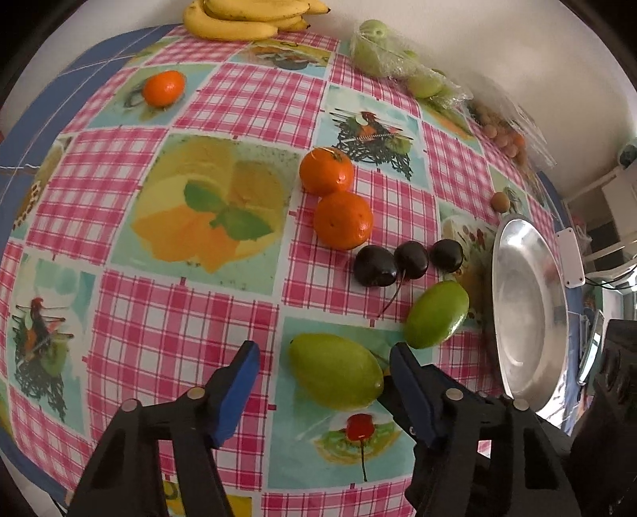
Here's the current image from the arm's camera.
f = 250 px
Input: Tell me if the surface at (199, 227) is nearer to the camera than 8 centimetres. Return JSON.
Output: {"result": false}
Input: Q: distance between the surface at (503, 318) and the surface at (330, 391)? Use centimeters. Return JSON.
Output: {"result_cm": 21.2}
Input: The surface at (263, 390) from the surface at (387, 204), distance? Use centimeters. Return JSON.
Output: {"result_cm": 16.4}
